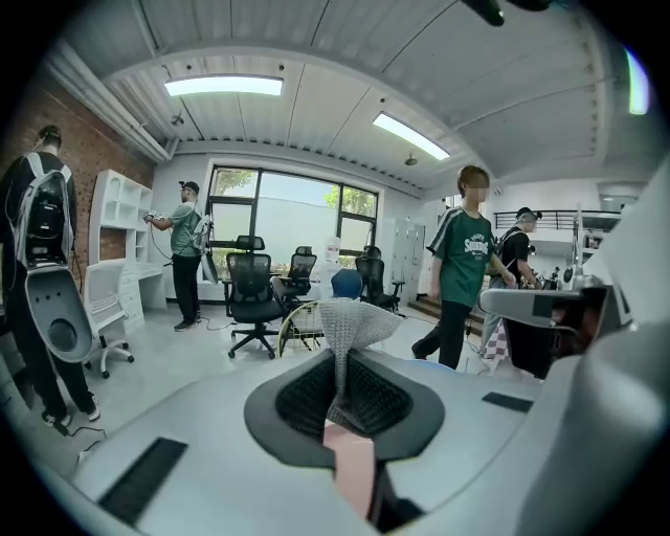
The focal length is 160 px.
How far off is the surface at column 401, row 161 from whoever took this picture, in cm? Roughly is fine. 251 centimeters
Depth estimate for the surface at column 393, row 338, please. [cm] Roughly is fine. 184 centimeters
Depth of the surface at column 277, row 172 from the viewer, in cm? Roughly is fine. 265 centimeters
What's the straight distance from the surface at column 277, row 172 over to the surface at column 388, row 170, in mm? 2233 millimeters
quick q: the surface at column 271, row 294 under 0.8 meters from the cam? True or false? false
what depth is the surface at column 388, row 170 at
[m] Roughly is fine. 2.89 meters
